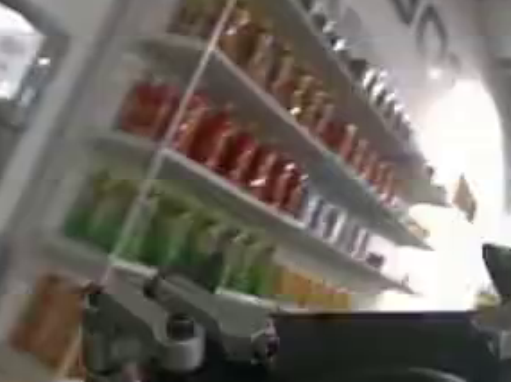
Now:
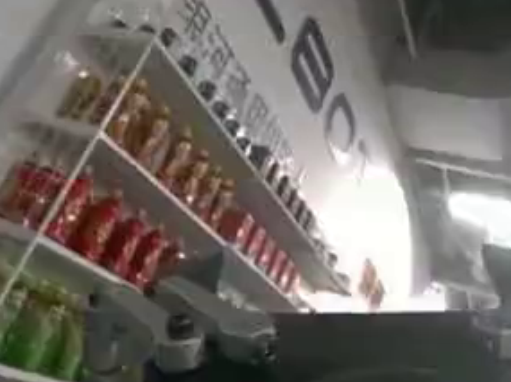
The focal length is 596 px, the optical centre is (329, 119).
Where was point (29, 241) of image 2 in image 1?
[155, 152]
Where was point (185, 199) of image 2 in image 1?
[290, 112]
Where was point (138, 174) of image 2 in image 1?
[247, 88]
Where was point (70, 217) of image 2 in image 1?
[189, 130]
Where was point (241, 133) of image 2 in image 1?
[340, 45]
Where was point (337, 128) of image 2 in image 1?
[429, 41]
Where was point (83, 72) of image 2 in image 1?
out of view
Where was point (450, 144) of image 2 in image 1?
out of view
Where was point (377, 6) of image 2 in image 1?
out of view
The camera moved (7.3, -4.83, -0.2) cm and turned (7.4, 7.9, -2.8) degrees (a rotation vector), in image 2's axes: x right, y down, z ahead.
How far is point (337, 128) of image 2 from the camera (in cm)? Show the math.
Same point in image 1: (429, 41)
Lens distortion: small
Corrected for the turn = (429, 41) rotated by (-7.4, -7.9, 2.8) degrees = (347, 122)
Shift in x = 347 - 337 = 10 px
Pixels from centre = 347 - 329 = 18 px
Depth = (focal length * move right - pixels from centre * move ahead) / shift = (596 * 7.3 - 18 * (-0.2)) / 10 = (4350.8 - (-3.6)) / 10 = 4354.4 / 10 = 435.4 cm
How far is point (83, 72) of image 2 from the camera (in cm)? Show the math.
Same point in image 1: out of view, so can't triangulate
Depth by eye ~ 188.8 cm
